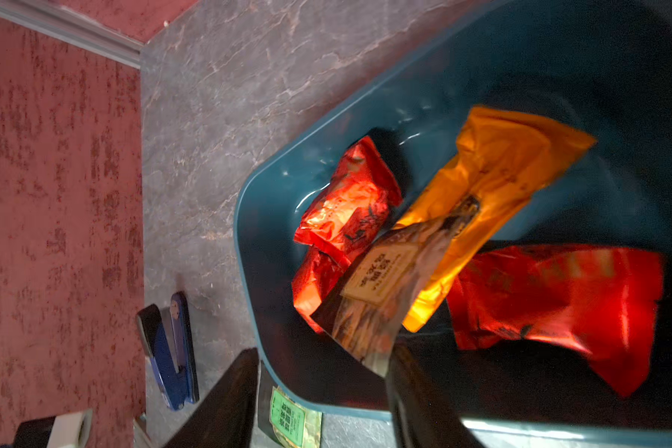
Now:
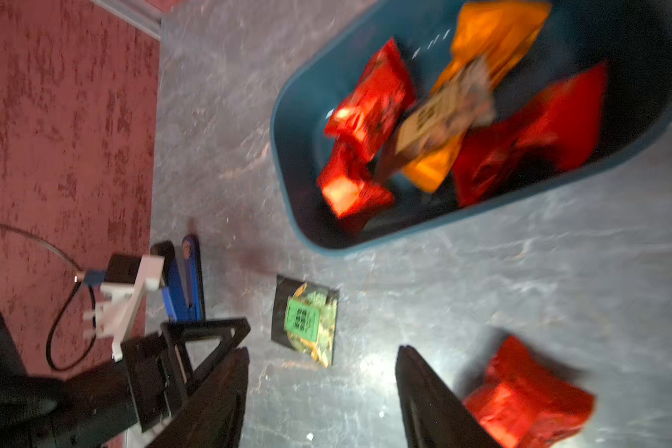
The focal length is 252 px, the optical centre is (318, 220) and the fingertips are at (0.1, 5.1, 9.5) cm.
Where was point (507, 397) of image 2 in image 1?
out of view
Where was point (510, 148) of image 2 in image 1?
[517, 336]
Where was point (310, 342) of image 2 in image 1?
[295, 444]
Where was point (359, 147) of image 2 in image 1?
[337, 254]
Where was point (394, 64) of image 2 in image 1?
[374, 167]
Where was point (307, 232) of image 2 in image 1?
[273, 363]
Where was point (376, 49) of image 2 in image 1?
[354, 141]
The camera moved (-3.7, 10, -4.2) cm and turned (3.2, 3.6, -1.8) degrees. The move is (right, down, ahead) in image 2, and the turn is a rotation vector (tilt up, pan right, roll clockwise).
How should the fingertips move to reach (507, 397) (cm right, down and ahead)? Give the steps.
In image 1: out of view, so can't triangulate
Estimated depth ≈ 16.9 cm
Right of the camera ≈ 12.7 cm
Down from the camera ≈ 11.1 cm
From the fingertips = (right, down, depth) - fingertips = (12.7, 11.1, 16.9) - (0.1, 5.1, 9.5) = (12.6, 6.0, 7.4) cm
Is that point where the fingertips would close? no
